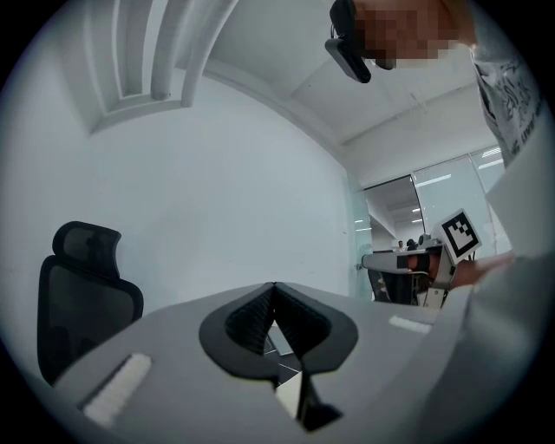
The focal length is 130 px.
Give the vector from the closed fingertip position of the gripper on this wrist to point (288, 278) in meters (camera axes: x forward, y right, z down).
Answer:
(0.769, 0.091, 0.370)

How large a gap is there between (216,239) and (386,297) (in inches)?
62.84

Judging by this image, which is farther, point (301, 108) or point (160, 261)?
point (301, 108)

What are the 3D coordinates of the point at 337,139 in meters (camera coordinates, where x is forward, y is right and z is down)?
(2.500, 1.431, -1.824)

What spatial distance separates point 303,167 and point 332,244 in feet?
2.791

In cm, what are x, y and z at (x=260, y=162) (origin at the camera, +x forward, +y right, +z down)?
(92.1, -10.3, -42.6)

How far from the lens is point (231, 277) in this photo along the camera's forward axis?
0.655 metres

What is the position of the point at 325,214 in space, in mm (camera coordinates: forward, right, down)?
(1319, 540, -53)

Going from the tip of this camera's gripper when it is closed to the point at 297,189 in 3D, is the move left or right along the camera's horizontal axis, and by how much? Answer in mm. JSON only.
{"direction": "right", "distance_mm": 198}

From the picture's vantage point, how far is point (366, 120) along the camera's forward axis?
6.337 ft

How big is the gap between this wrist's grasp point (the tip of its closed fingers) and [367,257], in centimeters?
17.2

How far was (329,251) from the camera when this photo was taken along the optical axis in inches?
49.19

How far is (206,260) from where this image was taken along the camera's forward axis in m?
0.601

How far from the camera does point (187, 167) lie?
61.1 centimetres

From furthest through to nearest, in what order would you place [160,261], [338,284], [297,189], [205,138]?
[338,284]
[297,189]
[205,138]
[160,261]

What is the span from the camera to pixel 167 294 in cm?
45.2

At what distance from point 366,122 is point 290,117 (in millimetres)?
1792

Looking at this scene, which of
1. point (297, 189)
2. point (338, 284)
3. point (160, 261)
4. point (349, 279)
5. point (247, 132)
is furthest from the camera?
point (349, 279)

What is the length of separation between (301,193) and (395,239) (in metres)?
5.332

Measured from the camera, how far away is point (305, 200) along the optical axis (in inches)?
45.41

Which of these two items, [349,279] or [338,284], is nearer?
[338,284]

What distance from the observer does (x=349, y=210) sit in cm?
176.0

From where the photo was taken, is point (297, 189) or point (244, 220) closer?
point (244, 220)

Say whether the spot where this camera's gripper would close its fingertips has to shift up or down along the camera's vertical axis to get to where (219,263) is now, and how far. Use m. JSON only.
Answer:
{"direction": "down", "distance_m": 0.176}

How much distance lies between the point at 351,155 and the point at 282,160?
7.992 ft

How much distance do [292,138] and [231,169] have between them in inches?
34.02

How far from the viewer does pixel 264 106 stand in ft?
3.602
